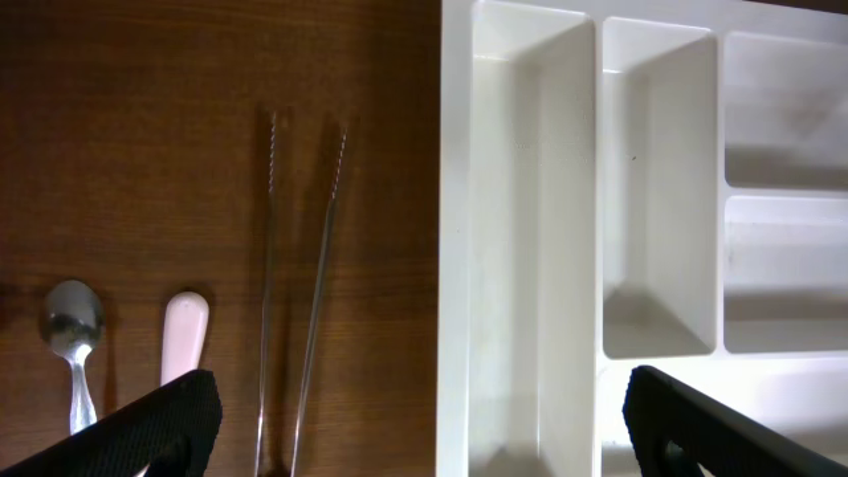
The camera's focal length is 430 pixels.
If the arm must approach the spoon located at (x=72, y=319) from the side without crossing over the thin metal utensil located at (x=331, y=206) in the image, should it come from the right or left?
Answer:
Left
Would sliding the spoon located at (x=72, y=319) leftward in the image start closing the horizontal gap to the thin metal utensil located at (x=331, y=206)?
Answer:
No
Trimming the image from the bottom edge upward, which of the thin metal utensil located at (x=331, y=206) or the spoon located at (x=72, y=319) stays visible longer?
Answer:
The thin metal utensil
